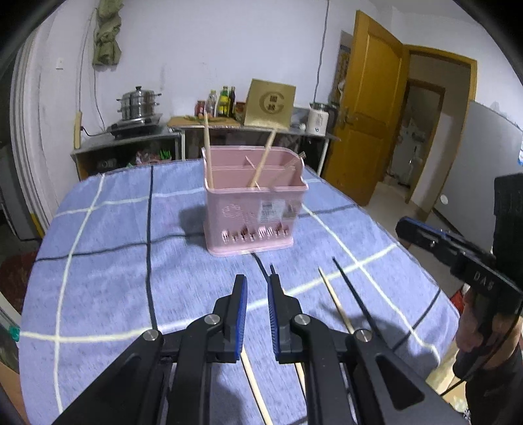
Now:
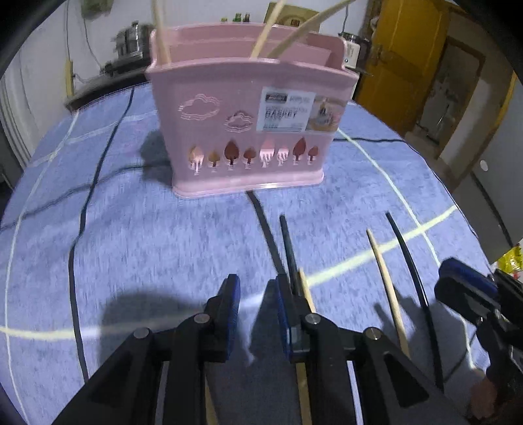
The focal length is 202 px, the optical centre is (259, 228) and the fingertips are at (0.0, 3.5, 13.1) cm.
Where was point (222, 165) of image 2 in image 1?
[239, 239]
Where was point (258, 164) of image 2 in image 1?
[257, 238]
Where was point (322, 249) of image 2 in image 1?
[293, 279]
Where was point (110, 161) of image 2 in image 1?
[156, 228]
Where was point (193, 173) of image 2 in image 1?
[224, 243]
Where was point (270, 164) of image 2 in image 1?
[263, 237]
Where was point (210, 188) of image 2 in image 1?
[231, 251]
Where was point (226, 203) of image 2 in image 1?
[241, 258]
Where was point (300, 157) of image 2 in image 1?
[279, 232]
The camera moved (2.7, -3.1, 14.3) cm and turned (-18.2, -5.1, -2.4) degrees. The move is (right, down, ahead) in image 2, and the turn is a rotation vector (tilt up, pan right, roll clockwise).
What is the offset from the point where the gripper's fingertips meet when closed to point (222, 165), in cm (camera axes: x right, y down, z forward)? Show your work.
Same point in image 1: (239, 239)
Lens distortion: small
With the camera's turn undone = (239, 239) rotated by (18.2, 5.1, 2.4) degrees = (258, 173)
Shift in x = 258 - 222 = 36 px
Pixels from centre = 258 - 259 = -1 px
Depth = (focal length * move right - pixels from centre * move ahead) / shift = (202 * 2.7 - (-1) * 14.3) / 36 = (545.4 - (-14.3)) / 36 = 559.7 / 36 = 15.5 cm
Right of the camera: about -3.0 cm
Down from the camera: about -5.1 cm
Offset = (right, down, depth) - fingertips = (-3.0, -5.1, 15.5) - (0.0, 3.5, 13.1) = (-3.0, -8.6, 2.4) cm
If I closed now, would that point be between the fingertips? no
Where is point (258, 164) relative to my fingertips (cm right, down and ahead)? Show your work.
Same point in image 1: (257, 238)
Lens distortion: small
With the camera's turn undone = (257, 238) rotated by (18.2, 5.1, 2.4) degrees = (276, 173)
Shift in x = 276 - 258 = 18 px
Pixels from centre = 276 - 259 = 17 px
Depth = (focal length * move right - pixels from centre * move ahead) / shift = (202 * 2.7 - 17 * 14.3) / 18 = (545.4 - 243.1) / 18 = 302.3 / 18 = 16.8 cm
Right of the camera: about -0.1 cm
Down from the camera: about -5.5 cm
Offset = (right, down, depth) - fingertips = (-0.1, -5.5, 16.8) - (0.0, 3.5, 13.1) = (-0.1, -9.0, 3.7) cm
If I closed now, would that point be between the fingertips? no
